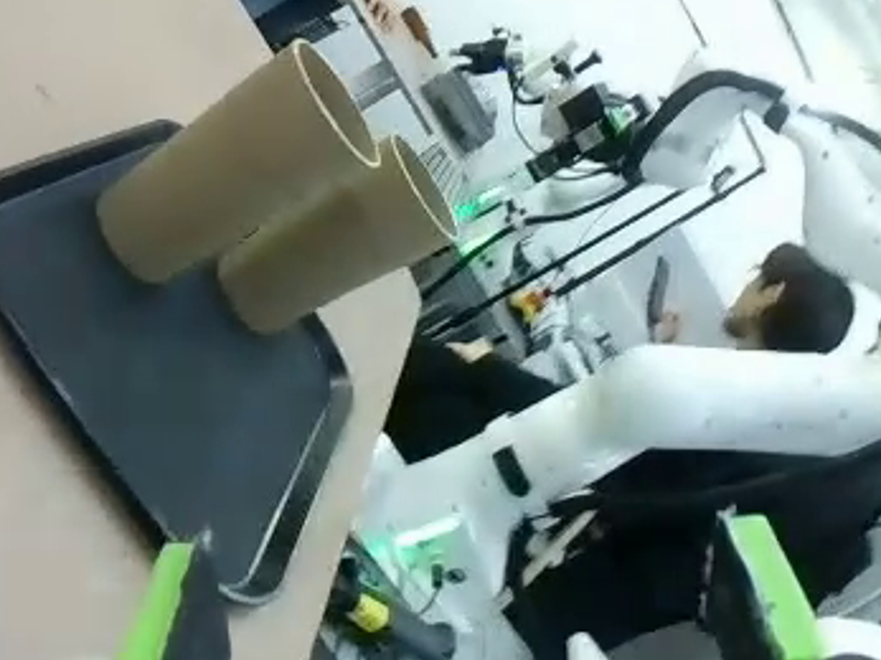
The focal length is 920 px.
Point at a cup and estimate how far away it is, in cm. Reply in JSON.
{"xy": [280, 138], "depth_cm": 48.1}
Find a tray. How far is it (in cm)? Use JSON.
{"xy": [206, 417], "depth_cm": 51.6}
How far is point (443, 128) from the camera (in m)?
2.340
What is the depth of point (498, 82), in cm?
278.6
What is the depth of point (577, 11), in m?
3.338
